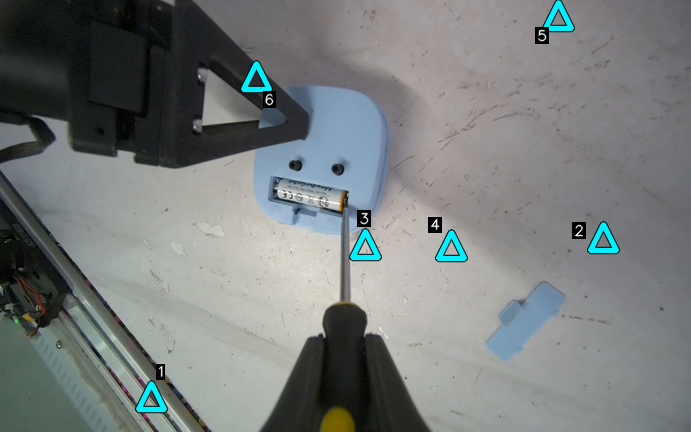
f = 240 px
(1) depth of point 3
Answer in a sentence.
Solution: The camera sees point 3 at a depth of 0.194m.
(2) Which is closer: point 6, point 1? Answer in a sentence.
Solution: Comparing point 6 with point 1, the nearer to the camera is point 6.
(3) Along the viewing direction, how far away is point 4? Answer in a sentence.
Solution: The distance from the camera to point 4 is 0.176m.
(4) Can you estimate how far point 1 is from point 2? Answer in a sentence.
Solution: The segment joining point 2 and point 1 has a length of 0.453m.
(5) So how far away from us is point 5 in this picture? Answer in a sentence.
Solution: From where the picture was taken, point 5 is about 0.149m away.
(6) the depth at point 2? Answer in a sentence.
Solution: The camera sees point 2 at a depth of 0.151m.
